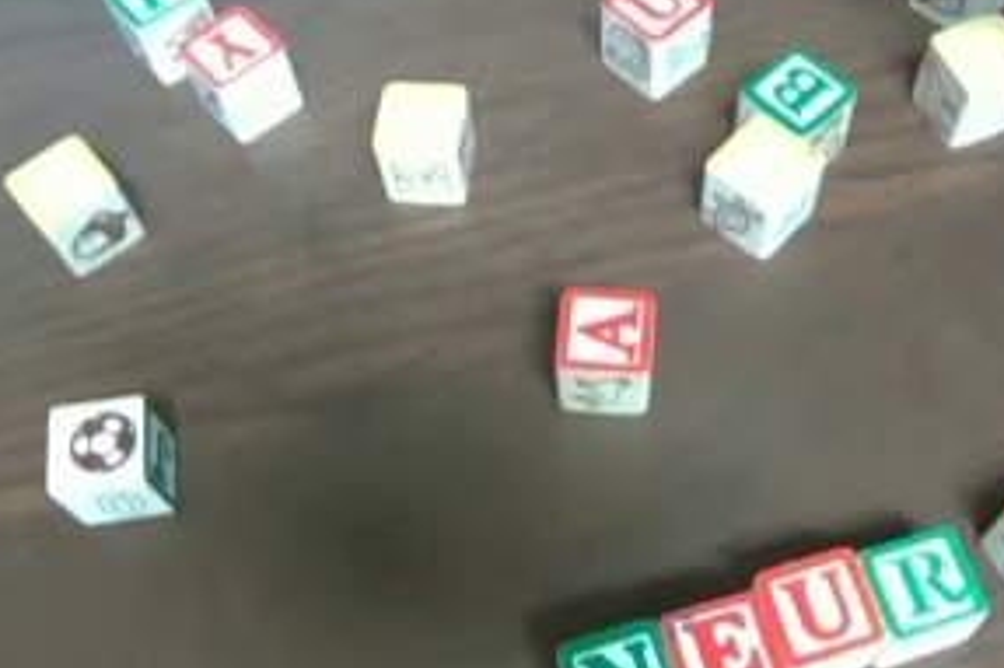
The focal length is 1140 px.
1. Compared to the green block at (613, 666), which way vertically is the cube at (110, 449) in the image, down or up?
up
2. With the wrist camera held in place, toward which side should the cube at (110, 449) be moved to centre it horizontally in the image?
right
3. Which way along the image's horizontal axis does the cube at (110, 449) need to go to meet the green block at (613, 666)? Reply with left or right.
right
